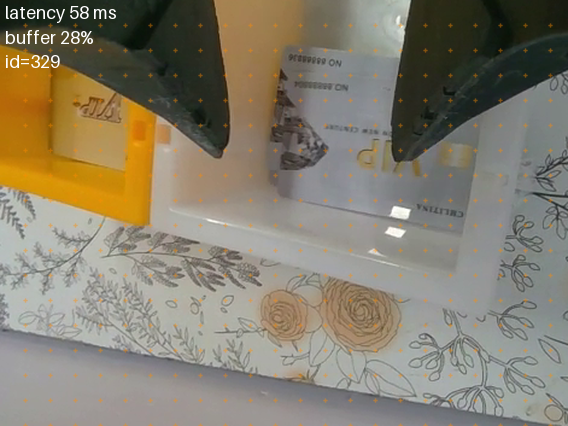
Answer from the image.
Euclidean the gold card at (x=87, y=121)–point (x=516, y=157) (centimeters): 19.8
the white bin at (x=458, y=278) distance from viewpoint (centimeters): 13.8
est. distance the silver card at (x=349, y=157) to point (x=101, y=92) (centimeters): 12.1
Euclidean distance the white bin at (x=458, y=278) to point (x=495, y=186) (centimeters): 2.6
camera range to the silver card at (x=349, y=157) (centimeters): 21.0
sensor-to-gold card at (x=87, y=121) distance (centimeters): 25.1
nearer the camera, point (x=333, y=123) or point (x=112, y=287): point (x=333, y=123)
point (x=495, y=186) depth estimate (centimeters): 13.1
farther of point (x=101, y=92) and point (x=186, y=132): point (x=101, y=92)
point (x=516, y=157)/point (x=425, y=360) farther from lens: point (x=425, y=360)
